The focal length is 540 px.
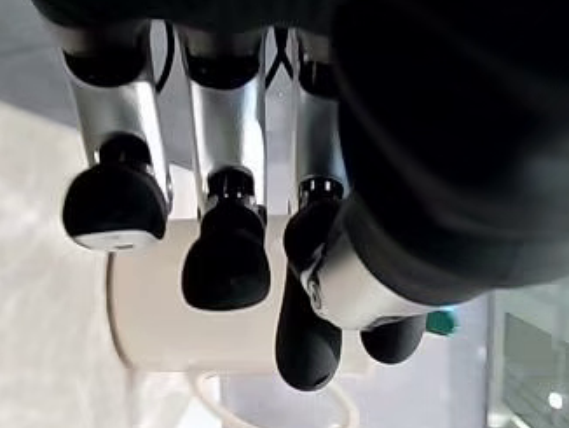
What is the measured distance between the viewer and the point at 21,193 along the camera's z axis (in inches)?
7.30

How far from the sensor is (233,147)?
16.5 cm

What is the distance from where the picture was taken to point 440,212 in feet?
0.20

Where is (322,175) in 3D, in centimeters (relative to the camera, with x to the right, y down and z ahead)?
(0.9, -0.9, 14.2)

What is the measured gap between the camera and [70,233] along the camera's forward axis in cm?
13.3

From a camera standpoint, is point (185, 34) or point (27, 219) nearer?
point (185, 34)

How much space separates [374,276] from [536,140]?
0.04 meters

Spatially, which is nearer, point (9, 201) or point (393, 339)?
point (393, 339)

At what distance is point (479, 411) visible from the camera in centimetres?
65.1

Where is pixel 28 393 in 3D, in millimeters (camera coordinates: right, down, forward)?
(-87, 61, 181)

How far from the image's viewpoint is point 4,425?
16.6cm

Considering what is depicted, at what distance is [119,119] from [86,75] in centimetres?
1.2

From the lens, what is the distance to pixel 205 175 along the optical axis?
0.533ft

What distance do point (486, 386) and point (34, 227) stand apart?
2.000 feet

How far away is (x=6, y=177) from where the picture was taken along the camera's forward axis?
0.18 metres

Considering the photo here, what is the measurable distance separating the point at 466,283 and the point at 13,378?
0.15m
